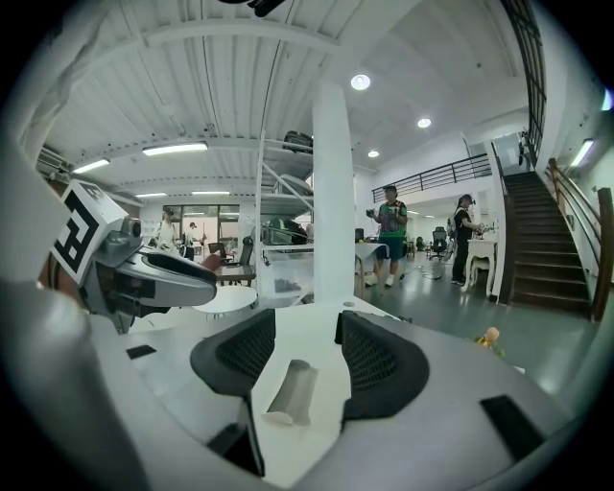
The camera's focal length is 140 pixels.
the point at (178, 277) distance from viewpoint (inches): 4.6
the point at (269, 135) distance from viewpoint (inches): 86.0
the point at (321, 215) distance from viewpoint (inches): 40.6
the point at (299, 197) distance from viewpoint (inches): 45.7
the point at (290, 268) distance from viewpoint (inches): 51.1
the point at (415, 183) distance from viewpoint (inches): 188.8
